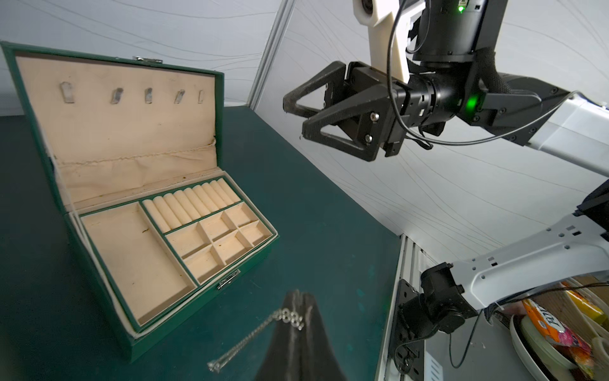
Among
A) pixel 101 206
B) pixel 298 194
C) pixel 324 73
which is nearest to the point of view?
pixel 324 73

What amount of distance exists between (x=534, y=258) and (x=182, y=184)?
57.3 centimetres

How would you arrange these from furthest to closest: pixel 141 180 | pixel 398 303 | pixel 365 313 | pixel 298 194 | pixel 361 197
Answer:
pixel 361 197
pixel 298 194
pixel 398 303
pixel 365 313
pixel 141 180

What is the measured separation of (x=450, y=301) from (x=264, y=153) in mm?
552

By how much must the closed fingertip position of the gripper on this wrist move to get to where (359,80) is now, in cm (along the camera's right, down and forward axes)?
(5.7, -14.5, 11.3)

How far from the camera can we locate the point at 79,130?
0.23 meters

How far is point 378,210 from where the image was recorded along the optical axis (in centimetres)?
74.3

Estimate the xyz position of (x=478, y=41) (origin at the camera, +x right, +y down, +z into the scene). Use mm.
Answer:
(165, -124, 198)

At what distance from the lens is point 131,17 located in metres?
0.42

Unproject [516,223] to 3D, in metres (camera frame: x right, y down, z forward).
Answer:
(0.576, 0.099, 0.570)

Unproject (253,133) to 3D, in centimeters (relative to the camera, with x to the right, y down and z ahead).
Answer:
(-15.9, -15.6, 70.8)

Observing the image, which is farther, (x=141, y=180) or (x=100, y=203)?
(x=141, y=180)

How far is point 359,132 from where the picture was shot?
198 millimetres

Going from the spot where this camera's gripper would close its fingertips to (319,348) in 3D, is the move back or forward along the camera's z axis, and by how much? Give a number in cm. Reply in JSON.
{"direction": "back", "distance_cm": 3.2}

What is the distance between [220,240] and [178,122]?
0.18 metres

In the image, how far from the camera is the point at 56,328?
22.6 centimetres

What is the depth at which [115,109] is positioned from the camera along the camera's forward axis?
252 millimetres

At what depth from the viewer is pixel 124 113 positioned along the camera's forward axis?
26.1 cm

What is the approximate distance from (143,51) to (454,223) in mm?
911

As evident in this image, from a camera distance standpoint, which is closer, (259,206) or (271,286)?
(271,286)

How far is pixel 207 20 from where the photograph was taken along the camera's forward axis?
542mm

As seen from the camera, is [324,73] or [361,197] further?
[361,197]

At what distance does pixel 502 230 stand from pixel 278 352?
775 mm

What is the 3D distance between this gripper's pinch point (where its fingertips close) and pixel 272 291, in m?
0.30

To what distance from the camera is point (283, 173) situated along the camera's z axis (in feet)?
2.07

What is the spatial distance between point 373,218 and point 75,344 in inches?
26.54

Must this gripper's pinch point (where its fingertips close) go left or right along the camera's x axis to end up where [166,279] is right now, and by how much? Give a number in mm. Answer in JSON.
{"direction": "left", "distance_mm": 160}
